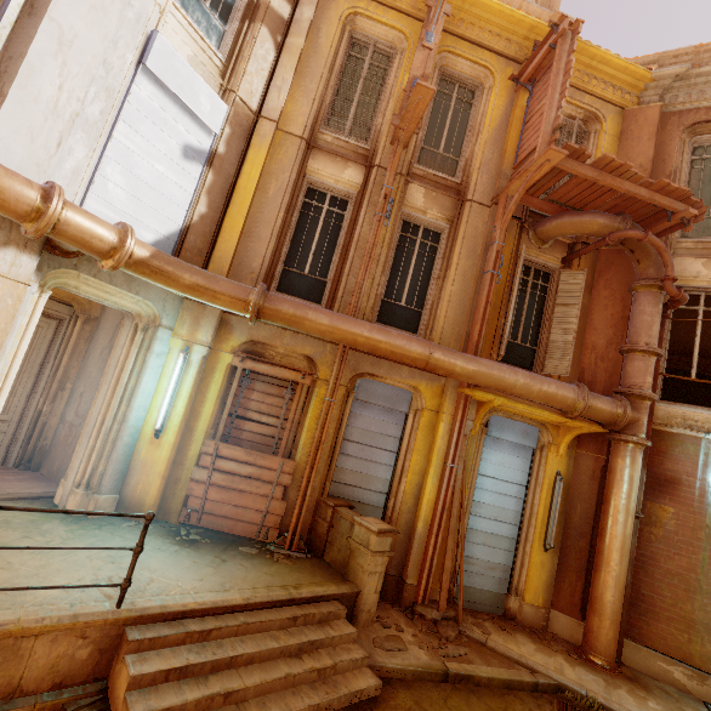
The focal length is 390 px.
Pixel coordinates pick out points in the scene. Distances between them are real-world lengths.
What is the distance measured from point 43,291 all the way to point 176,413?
8.84 feet

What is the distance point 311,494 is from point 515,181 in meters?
7.46

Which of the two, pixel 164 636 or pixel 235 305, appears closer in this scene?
pixel 164 636

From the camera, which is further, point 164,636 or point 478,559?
point 478,559

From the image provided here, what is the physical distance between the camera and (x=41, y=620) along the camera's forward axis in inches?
144

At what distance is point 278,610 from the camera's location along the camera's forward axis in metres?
5.22

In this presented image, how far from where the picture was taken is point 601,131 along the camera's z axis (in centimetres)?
969

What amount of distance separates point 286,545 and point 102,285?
5305 mm

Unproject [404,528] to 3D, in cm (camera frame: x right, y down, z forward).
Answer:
(95, 336, 763)

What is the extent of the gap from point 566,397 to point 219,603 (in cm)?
658

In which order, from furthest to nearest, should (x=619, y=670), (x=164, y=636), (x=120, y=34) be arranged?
(x=619, y=670)
(x=120, y=34)
(x=164, y=636)

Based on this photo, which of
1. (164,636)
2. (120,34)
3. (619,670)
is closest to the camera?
(164,636)

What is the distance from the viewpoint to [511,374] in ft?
23.6

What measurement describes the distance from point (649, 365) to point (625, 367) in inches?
15.6

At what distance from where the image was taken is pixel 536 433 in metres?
8.56

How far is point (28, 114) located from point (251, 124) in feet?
13.1

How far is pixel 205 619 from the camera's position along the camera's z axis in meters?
4.61

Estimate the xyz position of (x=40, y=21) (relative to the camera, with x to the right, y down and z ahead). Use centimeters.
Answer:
(-390, -414, 467)

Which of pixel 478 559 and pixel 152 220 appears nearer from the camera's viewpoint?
pixel 152 220

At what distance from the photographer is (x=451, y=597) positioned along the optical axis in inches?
289

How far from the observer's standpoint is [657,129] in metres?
9.38

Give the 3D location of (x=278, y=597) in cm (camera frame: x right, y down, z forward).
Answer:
(-104, 326, 528)

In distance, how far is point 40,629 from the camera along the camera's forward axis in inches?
142
